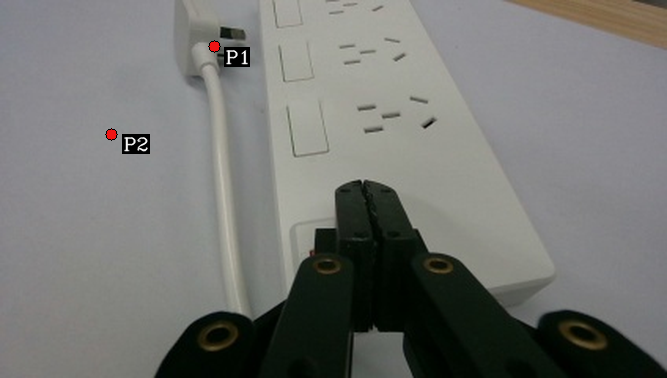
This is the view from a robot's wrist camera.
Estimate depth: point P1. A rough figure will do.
Approximately 18 cm
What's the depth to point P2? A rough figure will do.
Approximately 18 cm
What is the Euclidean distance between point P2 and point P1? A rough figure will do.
Approximately 7 cm
